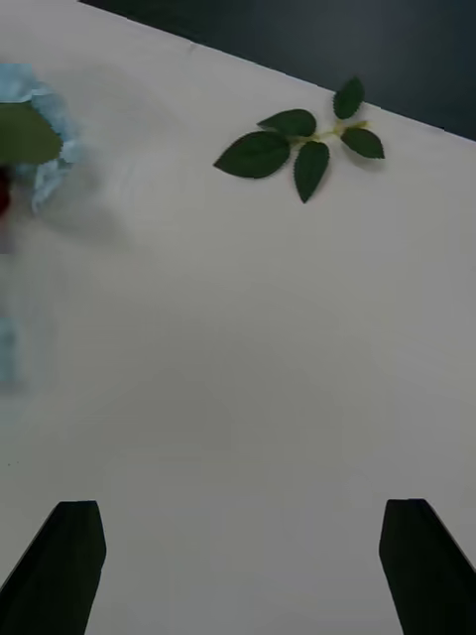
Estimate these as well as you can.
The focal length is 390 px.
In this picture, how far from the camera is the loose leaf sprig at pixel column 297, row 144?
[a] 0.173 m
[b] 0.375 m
b

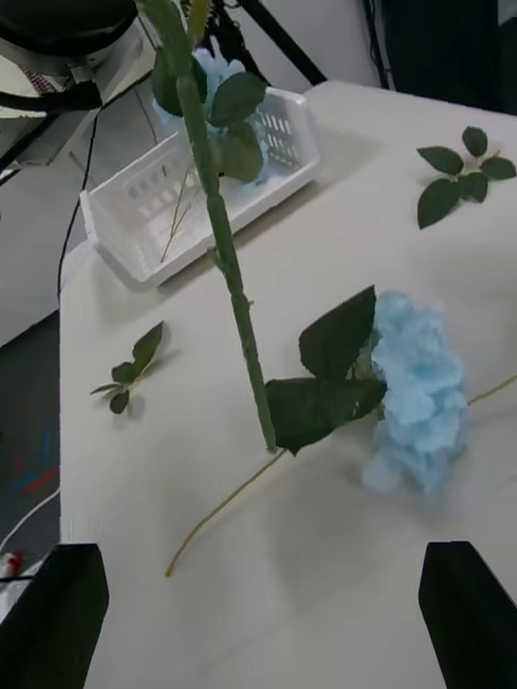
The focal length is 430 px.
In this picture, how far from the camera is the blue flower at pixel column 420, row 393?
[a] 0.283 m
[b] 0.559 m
a

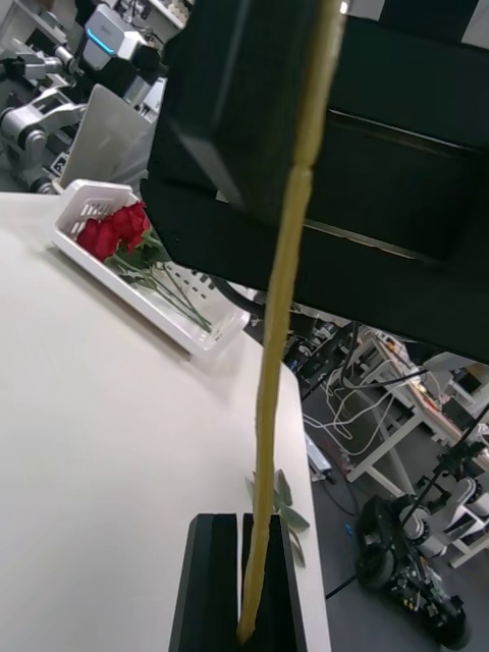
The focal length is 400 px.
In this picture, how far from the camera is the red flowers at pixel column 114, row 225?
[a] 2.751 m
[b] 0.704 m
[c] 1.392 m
b

